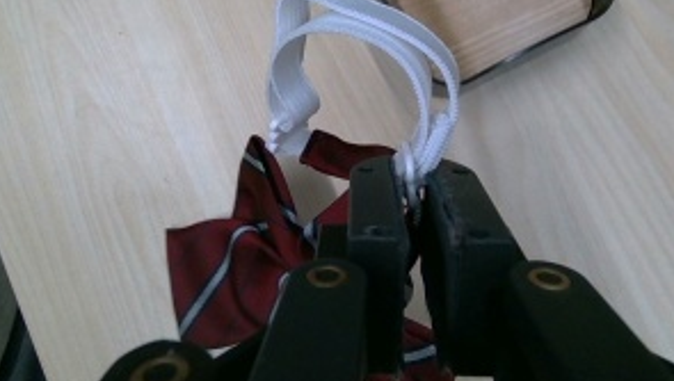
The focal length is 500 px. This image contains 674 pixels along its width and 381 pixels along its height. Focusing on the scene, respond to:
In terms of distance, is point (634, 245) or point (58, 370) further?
point (58, 370)

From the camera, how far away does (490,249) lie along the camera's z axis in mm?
74

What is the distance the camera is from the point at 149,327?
0.26 m

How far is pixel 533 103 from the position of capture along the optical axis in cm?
24.2

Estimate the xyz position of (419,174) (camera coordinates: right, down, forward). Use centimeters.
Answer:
(1.6, -0.3, 9.6)

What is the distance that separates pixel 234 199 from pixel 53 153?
0.324 feet

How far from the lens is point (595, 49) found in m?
0.24

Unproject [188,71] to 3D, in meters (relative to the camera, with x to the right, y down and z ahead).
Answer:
(-0.077, -0.062, 0.257)

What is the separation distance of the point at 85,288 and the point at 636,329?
0.895ft

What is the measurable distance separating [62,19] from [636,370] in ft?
0.97

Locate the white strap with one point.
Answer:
(378, 58)

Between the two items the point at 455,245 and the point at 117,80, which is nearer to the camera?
the point at 455,245

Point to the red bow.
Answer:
(252, 252)

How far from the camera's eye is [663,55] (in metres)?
0.24

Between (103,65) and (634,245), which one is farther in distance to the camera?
(103,65)

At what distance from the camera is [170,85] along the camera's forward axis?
258 millimetres

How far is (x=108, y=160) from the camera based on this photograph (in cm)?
26.0

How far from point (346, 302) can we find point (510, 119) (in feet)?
0.67

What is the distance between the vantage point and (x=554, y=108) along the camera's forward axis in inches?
9.50
